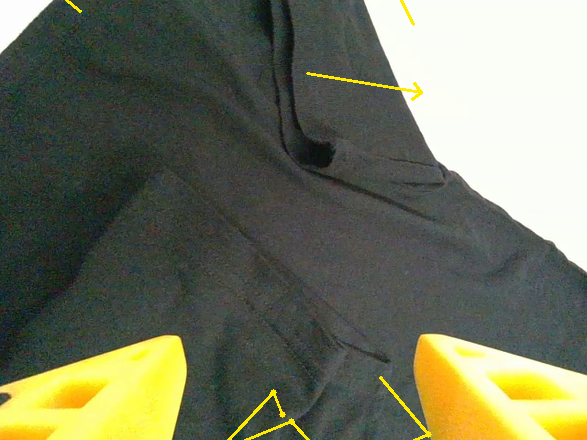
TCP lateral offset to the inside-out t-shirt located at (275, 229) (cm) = 1.2 to the left
